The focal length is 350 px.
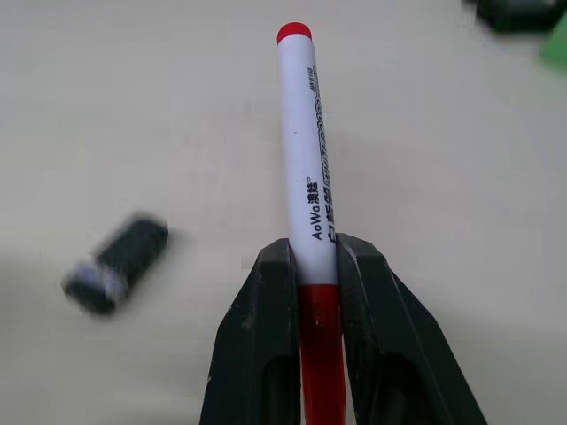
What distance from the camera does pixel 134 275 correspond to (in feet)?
0.449

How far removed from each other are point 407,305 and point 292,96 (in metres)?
0.075

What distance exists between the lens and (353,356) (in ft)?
0.236

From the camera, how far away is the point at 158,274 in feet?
0.494

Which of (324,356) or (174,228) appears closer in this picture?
(324,356)

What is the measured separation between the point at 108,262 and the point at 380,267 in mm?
106

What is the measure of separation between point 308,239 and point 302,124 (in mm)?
38

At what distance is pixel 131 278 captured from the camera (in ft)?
0.445

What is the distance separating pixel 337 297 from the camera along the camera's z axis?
0.285ft

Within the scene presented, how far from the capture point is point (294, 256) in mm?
90

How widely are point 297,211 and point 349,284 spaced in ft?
0.088

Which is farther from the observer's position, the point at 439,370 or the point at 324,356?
the point at 324,356

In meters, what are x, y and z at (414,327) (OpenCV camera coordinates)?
(0.025, 0.021, 0.063)

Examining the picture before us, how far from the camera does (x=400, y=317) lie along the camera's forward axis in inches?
2.52

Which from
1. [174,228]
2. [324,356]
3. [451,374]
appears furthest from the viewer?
[174,228]

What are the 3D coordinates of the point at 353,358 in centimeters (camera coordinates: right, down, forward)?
(1.6, 3.0, 7.2)

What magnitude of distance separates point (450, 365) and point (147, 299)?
0.391 feet

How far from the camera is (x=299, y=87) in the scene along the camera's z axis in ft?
0.372

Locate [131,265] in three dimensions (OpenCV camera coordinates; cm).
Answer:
(-5.7, 2.1, 13.5)

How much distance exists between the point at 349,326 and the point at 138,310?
0.319 ft

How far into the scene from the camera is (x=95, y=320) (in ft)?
0.447

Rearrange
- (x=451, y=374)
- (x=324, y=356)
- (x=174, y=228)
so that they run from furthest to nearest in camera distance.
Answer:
(x=174, y=228)
(x=324, y=356)
(x=451, y=374)

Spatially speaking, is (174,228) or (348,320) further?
(174,228)
